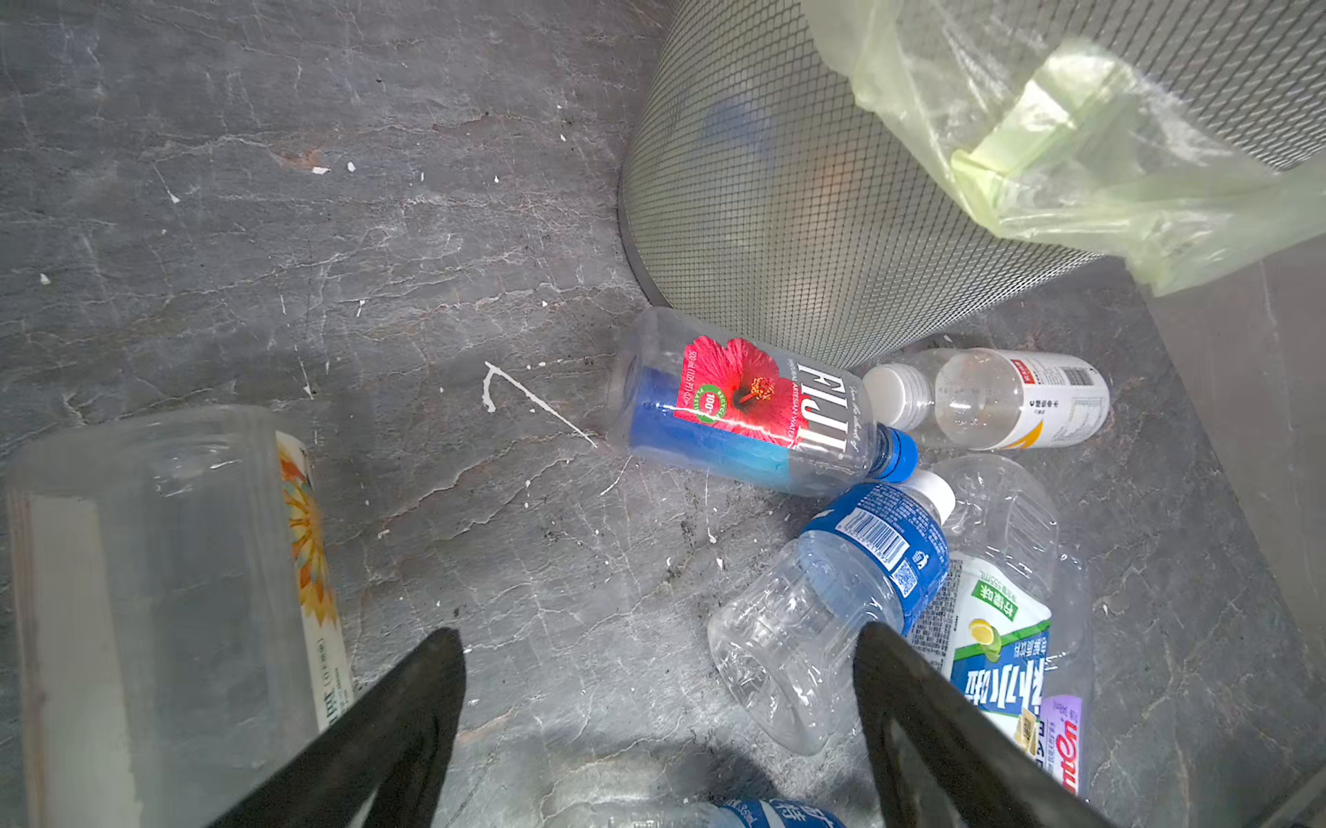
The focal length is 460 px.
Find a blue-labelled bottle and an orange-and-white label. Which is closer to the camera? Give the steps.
Blue-labelled bottle: pixel (863, 570), depth ~ 21.3 cm
Orange-and-white label: pixel (1065, 392), depth ~ 30.7 cm
Depths: 21.3 < 30.7
Answer: blue-labelled bottle
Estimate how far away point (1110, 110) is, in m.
0.111
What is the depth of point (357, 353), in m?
0.217
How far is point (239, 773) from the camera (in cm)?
16.3
